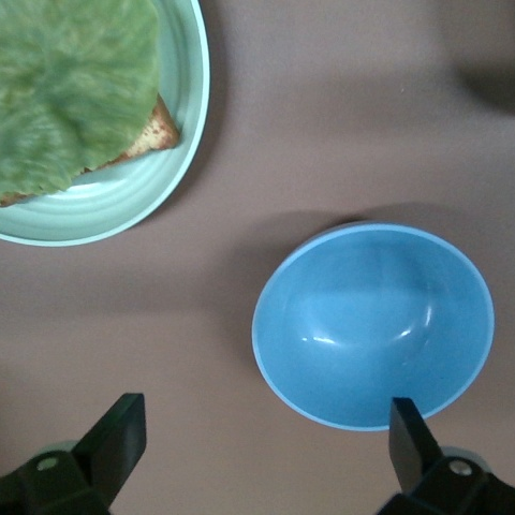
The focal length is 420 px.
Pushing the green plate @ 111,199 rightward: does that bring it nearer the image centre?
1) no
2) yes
2
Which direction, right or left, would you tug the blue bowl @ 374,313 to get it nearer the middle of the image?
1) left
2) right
1
